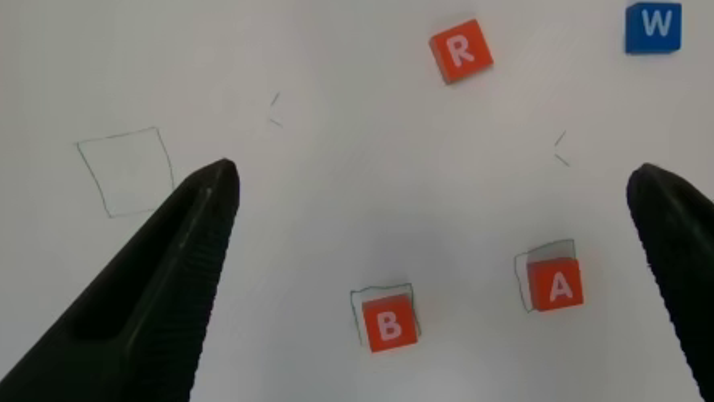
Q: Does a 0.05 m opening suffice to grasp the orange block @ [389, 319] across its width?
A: yes
